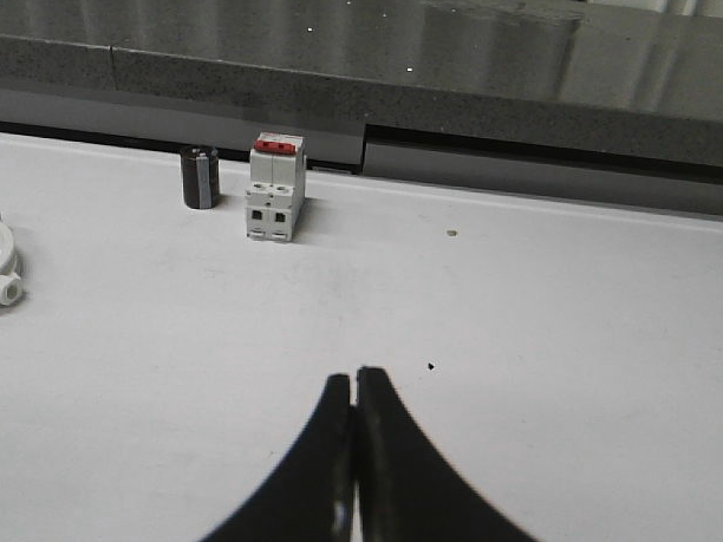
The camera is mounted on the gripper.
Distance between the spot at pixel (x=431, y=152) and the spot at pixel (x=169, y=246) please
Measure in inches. 10.2 inches.
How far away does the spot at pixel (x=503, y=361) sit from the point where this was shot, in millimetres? 367 millimetres.
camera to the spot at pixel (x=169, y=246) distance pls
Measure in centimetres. 43.7 centimetres.
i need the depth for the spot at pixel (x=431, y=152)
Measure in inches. 21.7 inches.
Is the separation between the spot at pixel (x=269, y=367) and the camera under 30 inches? Yes.
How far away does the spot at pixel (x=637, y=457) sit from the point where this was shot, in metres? 0.315 metres.
